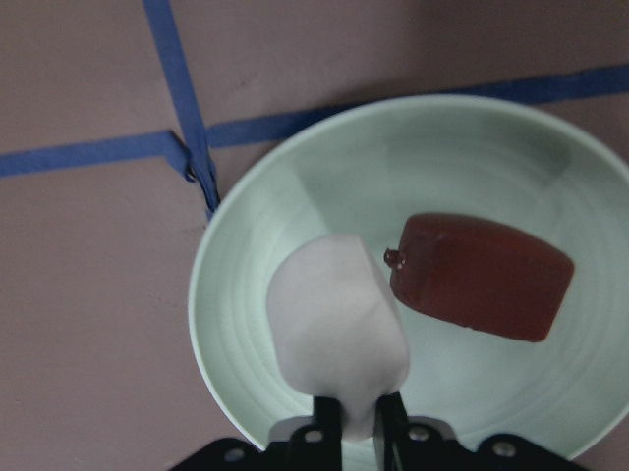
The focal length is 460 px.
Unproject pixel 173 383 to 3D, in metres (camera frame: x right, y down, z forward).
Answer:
(-0.078, 0.079, 0.248)

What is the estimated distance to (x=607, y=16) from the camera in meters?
0.158

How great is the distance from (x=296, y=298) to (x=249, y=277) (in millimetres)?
58

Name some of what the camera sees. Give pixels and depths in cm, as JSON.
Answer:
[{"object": "pale green plate", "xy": [295, 227], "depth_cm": 19.6}, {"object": "white bun", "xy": [334, 333], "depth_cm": 14.4}, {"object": "reddish-brown bun", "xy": [482, 277], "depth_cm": 15.4}]

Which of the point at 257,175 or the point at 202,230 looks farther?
the point at 202,230

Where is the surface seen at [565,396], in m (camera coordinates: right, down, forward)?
(0.115, 0.074, 0.211)

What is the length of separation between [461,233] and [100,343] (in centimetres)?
19.3

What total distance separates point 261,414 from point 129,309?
0.277ft

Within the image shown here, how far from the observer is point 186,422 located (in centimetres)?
26.0

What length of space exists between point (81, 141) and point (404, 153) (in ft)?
0.443

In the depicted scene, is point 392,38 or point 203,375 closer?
point 392,38

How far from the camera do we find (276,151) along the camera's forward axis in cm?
15.8

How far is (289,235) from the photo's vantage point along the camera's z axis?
198mm

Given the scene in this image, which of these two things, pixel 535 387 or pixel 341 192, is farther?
pixel 535 387

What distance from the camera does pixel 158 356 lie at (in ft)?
0.790

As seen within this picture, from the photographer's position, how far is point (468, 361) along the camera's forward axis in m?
0.220

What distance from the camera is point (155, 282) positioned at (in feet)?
0.725

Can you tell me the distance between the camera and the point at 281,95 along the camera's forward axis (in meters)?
0.178
